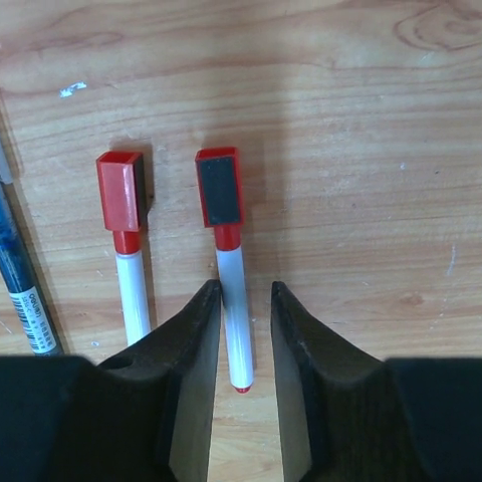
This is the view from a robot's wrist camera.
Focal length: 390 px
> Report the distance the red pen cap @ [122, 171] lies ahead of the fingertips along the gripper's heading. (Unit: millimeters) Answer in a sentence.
Along the gripper's pointing direction, the red pen cap @ [122, 171] lies ahead of the fingertips by 10 mm.
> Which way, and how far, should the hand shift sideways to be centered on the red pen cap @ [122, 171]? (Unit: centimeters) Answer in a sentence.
I need to move sideways to line up with the red pen cap @ [122, 171], and the move is 3.2 cm to the left.
